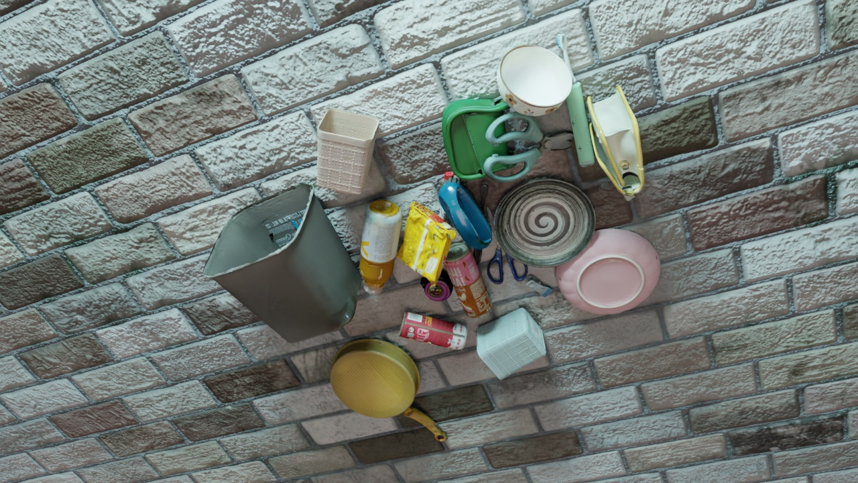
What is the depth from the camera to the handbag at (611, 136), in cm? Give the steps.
Edges: (616, 87), (632, 198)
Actual size across the view: about 17.4 cm
Apparent size = sqrt((632 - 616)^2 + (198 - 87)^2) = 112 px
Focal length: about 620 px
Depth = focal length * actual size / apparent size = 620 * 17.4 / 112 = 96.3 cm
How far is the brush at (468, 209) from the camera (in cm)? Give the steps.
Edges: (444, 180), (486, 247)
Actual size across the view: about 13.7 cm
Apparent size = sqrt((486 - 444)^2 + (247 - 180)^2) = 79 px
Depth = focal length * actual size / apparent size = 620 * 13.7 / 79 = 107.5 cm
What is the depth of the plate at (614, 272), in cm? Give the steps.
Edges: (555, 271), (660, 271)
Actual size across the view: about 19.6 cm
Apparent size = 660 - 555 = 105 px
Depth = focal length * actual size / apparent size = 620 * 19.6 / 105 = 115.7 cm
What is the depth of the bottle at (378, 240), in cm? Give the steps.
Edges: (386, 199), (372, 293)
Actual size across the view: about 17.6 cm
Apparent size = sqrt((386 - 372)^2 + (293 - 199)^2) = 95 px
Depth = focal length * actual size / apparent size = 620 * 17.6 / 95 = 114.9 cm
